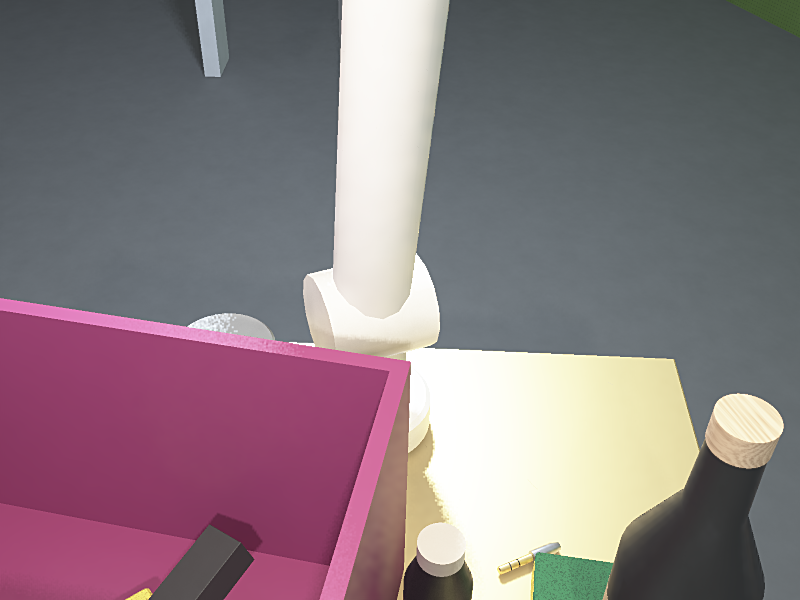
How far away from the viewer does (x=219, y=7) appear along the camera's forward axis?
2.794m

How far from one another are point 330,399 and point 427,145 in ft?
0.573

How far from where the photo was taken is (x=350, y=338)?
67.1 cm

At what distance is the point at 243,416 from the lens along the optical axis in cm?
58.7

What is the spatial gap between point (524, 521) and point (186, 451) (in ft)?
0.909

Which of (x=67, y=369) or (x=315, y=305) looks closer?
(x=67, y=369)

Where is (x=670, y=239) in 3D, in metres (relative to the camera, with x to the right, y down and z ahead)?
(0.674, -0.151, 2.204)

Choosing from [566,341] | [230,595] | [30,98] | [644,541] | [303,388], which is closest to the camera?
[644,541]

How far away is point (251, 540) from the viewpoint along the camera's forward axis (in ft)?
2.221

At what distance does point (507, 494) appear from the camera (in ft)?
2.415

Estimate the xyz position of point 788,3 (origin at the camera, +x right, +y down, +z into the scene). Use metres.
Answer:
(1.398, -1.067, 3.185)

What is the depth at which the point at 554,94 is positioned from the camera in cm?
280.3

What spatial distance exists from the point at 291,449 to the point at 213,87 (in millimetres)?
2390

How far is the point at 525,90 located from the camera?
2821 mm

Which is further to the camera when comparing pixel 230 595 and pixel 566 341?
pixel 566 341

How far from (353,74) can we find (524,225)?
1750 mm

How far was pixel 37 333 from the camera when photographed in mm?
576

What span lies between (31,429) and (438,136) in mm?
2057

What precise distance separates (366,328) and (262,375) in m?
0.133

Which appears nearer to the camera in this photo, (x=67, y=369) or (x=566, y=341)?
(x=67, y=369)

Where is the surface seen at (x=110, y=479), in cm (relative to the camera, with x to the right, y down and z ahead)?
(-21.7, 13.5, 66.4)

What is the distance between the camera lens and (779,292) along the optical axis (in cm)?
204.8

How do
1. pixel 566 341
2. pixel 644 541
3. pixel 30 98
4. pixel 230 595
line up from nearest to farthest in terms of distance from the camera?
pixel 644 541 → pixel 230 595 → pixel 566 341 → pixel 30 98
